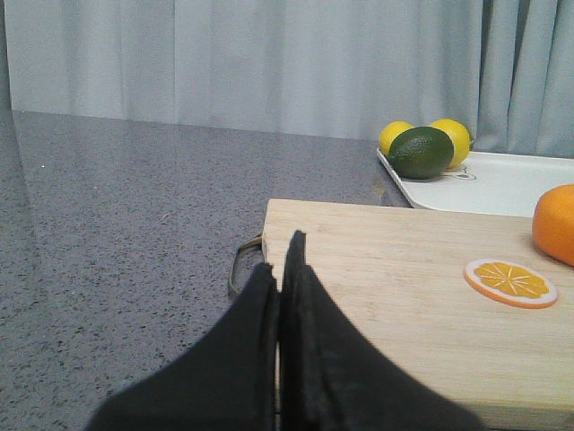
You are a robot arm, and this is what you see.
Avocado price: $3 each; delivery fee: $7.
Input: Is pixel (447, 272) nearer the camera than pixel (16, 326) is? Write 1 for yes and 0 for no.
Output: 0
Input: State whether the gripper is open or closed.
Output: It looks closed.
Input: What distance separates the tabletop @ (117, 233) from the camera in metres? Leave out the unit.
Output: 0.366
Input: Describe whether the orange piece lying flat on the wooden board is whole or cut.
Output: It is cut, showing its round inner face with segments.
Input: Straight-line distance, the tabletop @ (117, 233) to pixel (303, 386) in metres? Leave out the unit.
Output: 0.326
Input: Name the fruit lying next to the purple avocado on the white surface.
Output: The avocado is dark green, not purple; yellow lemons are beside it.
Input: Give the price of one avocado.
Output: $3
